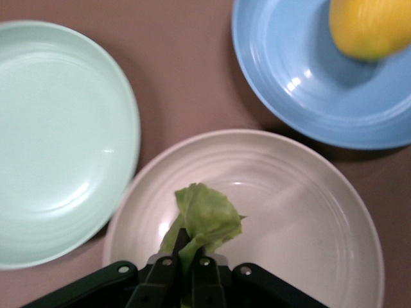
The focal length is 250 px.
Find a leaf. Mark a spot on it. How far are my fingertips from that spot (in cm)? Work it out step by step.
Where the fingertips would meet: at (191, 250), depth ≈ 16.4 cm
Leaf: at (207, 215), depth ≈ 14.4 cm
Forward = object depth − fingertip depth = 14.4 − 16.4 = -2.0 cm
Right of the fingertips ≈ 1.0 cm
Down from the fingertips ≈ -2.8 cm
Distance = √(forward² + right² + down²) = √((-2.0)² + 1.0² + (-2.8)²) = 3.6 cm
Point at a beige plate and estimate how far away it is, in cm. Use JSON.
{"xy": [302, 218], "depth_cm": 19.2}
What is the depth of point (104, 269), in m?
0.116
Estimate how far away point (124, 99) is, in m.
0.213
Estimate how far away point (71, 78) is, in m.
0.219
